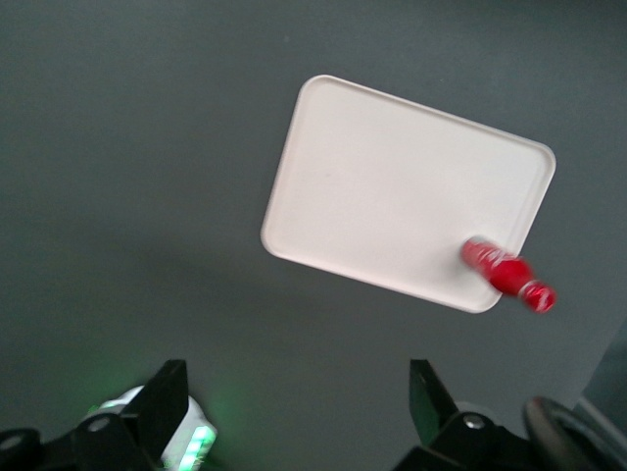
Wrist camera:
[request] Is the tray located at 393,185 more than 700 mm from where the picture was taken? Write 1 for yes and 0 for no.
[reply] 0
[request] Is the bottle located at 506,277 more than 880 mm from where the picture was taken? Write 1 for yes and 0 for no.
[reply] 0
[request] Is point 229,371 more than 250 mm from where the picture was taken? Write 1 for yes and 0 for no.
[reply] 1
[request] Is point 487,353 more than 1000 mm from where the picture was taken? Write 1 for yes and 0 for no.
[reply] 0
